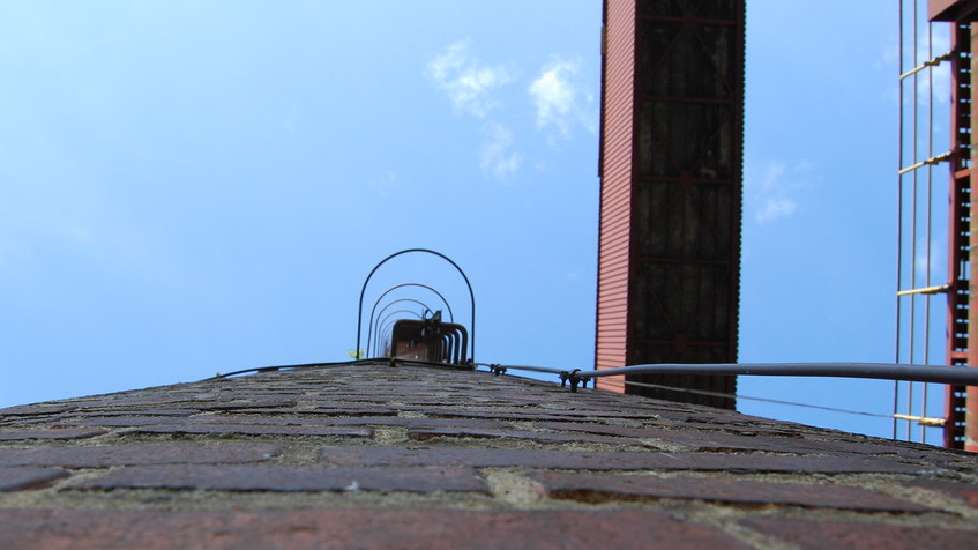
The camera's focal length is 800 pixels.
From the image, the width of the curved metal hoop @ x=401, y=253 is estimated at 0.7 m.
